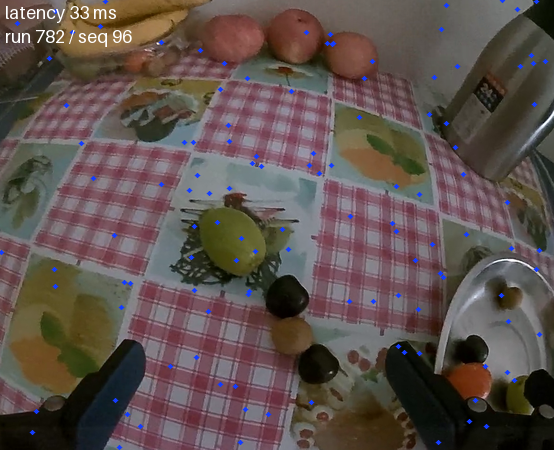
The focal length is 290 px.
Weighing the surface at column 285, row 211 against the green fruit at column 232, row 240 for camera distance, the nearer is the green fruit at column 232, row 240.
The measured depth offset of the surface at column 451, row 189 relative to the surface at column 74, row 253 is 8 cm.
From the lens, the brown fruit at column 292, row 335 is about 17 cm away.
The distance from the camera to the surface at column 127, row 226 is 21 cm.
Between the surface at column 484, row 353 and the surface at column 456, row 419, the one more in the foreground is the surface at column 456, row 419.
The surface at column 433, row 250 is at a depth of 24 cm.
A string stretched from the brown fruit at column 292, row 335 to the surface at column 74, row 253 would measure 18 cm.
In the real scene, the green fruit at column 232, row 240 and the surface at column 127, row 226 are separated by 10 cm, point to point.
